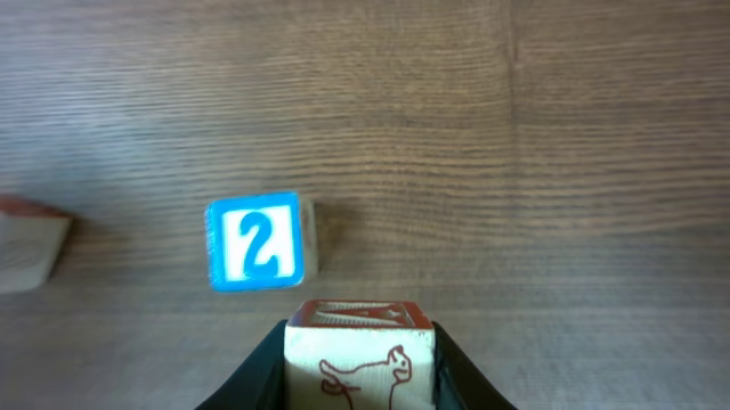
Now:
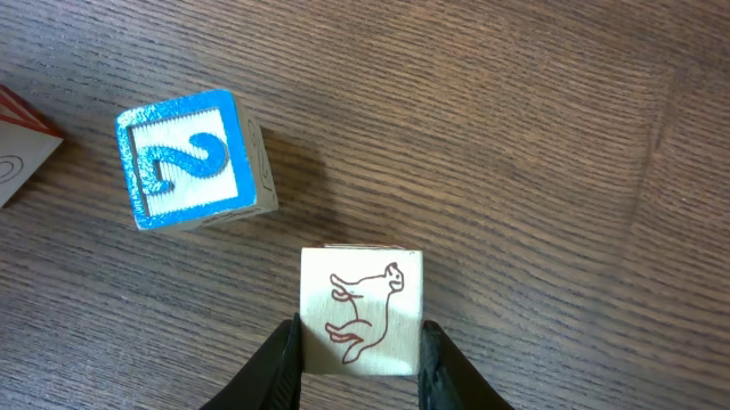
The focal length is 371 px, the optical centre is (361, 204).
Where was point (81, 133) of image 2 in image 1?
[82, 210]
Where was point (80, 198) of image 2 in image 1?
[94, 257]
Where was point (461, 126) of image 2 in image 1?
[353, 101]
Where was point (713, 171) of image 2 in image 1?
[569, 61]
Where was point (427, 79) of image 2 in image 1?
[315, 76]
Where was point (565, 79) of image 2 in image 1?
[423, 35]
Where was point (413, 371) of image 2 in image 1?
moved
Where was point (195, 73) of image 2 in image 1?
[145, 137]
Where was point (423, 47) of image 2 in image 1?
[305, 53]
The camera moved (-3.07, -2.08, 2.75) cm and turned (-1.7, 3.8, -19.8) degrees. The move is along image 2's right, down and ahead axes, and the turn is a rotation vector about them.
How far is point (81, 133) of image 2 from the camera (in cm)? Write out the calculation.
Match in image 1: (82, 210)
Lens distortion: small
With the camera's turn undone = (82, 210) rotated by (1.7, -3.8, 19.8) degrees = (58, 94)
Shift in y = 94 − 133 = -39 px
Pixels from centre = 94 − 204 = -110 px
Depth = (focal length × move down − pixels from centre × move ahead) / shift = (371 × (-2.08) − (-110) × 2.75) / (-39) = (-771.68 − (-302.5)) / (-39) = -469.18 / (-39) = 12.0 cm
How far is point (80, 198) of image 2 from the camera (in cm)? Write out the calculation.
Match in image 1: (94, 257)
Lens distortion: small
With the camera's turn undone = (94, 257) rotated by (1.7, -3.8, 19.8) degrees = (55, 146)
Shift in y = 146 − 198 = -52 px
Pixels from centre = 146 − 204 = -58 px
Depth = (focal length × move down − pixels from centre × move ahead) / shift = (371 × (-2.08) − (-58) × 2.75) / (-52) = (-771.68 − (-159.5)) / (-52) = -612.18 / (-52) = 11.8 cm
